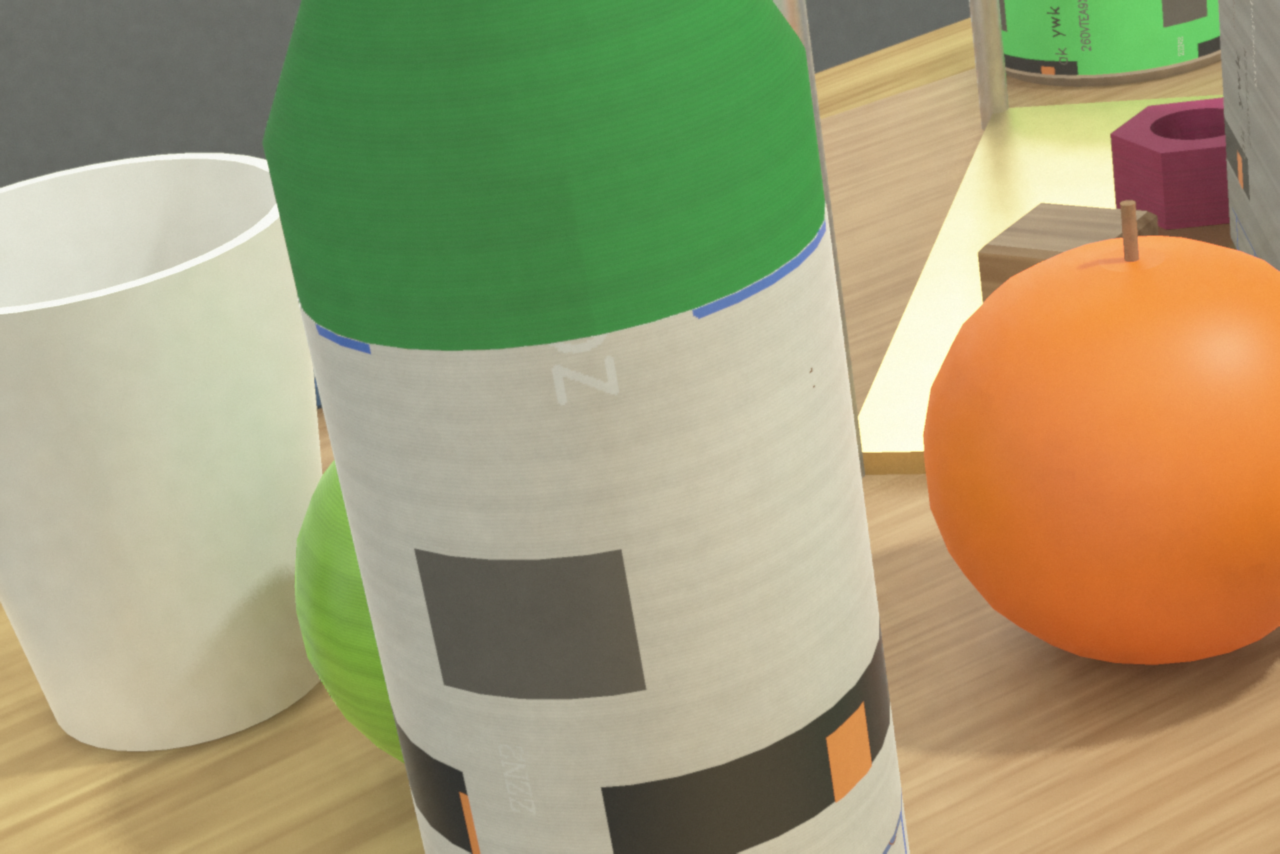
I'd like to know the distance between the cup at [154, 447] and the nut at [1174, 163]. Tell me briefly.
Roughly 0.283 m.
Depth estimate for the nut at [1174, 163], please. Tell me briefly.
Maybe 0.580 m.
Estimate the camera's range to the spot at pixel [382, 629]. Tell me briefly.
Close to 0.306 m.
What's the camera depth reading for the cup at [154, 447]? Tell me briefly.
Somewhere near 0.410 m.
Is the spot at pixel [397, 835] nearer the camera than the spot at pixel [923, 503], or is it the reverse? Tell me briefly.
Should be the spot at pixel [397, 835].
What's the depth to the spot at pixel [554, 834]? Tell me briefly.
Its depth is about 0.299 m.
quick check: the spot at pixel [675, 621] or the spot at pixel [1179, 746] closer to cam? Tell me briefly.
The spot at pixel [675, 621] is nearer.
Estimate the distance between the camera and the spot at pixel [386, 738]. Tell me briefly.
The depth is 0.393 m.
